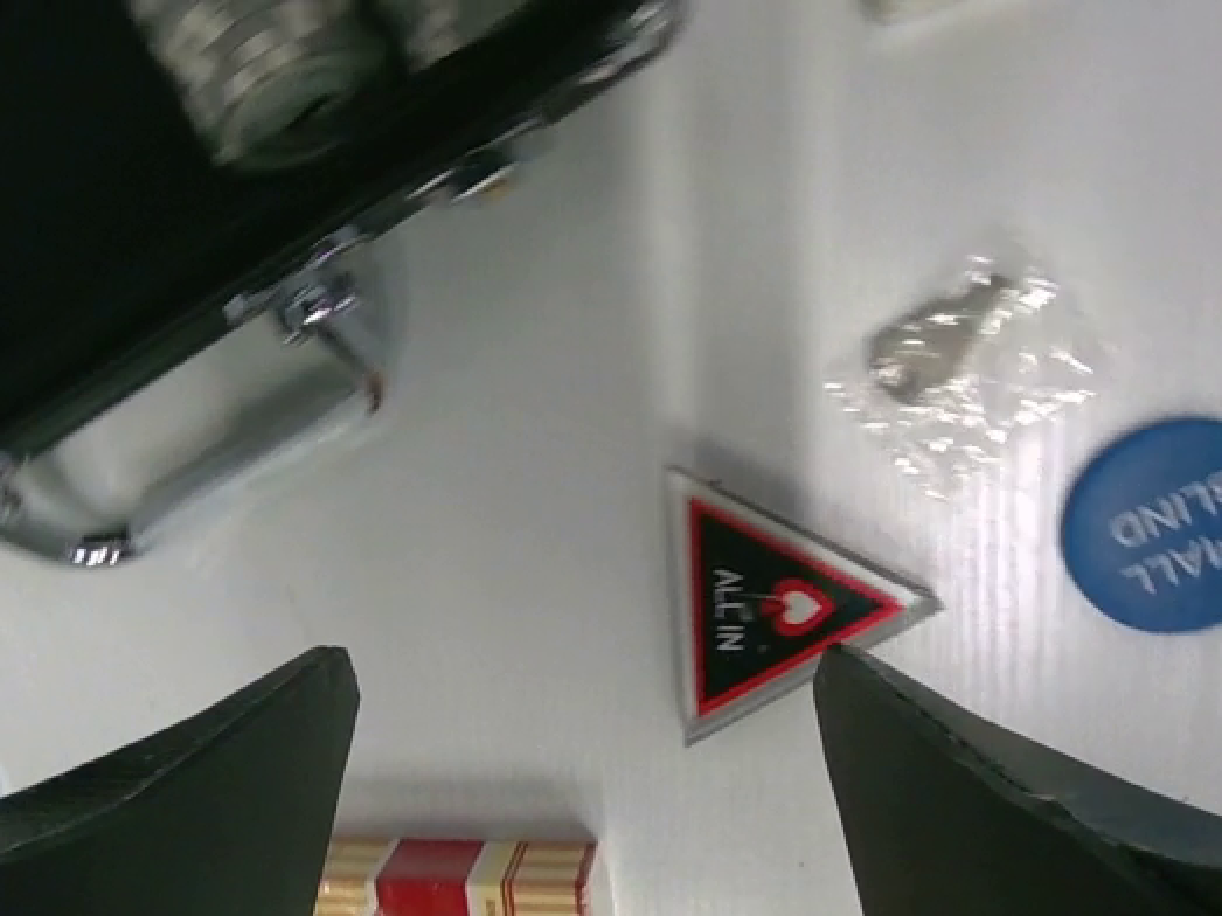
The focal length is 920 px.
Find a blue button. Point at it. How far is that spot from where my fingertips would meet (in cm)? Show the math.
Where the fingertips would meet: at (582, 669), depth ≈ 14.9 cm
Blue button: at (1185, 526), depth ≈ 20.1 cm
Forward = object depth - fingertip depth = 20.1 - 14.9 = 5.2 cm
Right of the fingertips ≈ 13.4 cm
Down from the fingertips ≈ -2.6 cm
Straight-line distance = sqrt(forward^2 + right^2 + down^2) = sqrt(5.2^2 + 13.4^2 + (-2.6)^2) = 14.6 cm
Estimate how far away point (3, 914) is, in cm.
6.2
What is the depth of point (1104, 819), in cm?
7.9
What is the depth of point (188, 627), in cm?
25.4
